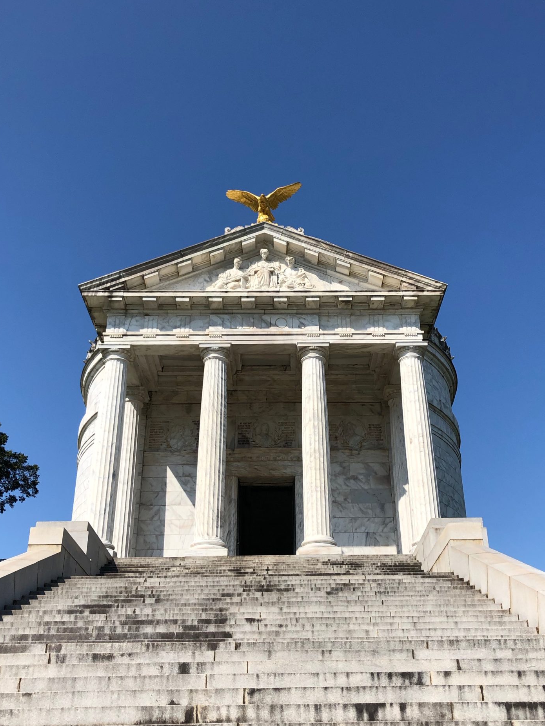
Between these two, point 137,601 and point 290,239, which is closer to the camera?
point 137,601

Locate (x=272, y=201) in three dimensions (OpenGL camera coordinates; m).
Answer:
(0.01, 6.71, -30.39)

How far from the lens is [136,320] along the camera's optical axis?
25913 millimetres

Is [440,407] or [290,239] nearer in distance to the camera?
[290,239]

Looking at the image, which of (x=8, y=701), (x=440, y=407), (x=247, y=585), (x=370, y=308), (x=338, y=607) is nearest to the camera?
(x=8, y=701)

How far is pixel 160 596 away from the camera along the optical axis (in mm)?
14342

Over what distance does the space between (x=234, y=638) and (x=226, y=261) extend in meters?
18.0

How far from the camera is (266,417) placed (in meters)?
30.5

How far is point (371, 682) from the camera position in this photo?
28.0ft

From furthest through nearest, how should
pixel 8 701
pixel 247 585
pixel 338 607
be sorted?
1. pixel 247 585
2. pixel 338 607
3. pixel 8 701

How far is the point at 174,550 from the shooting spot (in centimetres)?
2832

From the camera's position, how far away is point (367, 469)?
29604 mm

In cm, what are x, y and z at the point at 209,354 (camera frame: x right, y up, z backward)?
(-215, 31, -2533)

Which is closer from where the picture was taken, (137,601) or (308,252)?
(137,601)

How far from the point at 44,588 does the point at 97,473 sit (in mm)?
7849

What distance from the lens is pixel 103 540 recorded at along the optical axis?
22.2 meters

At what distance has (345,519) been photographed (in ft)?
94.2

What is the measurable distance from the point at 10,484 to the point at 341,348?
20574mm

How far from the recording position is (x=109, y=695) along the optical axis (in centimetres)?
826

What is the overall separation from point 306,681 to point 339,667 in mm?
627

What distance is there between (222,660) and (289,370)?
20446 mm

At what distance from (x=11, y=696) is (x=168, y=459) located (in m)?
21.7

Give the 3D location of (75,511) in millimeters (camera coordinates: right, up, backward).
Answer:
(-9029, -6801, -34226)
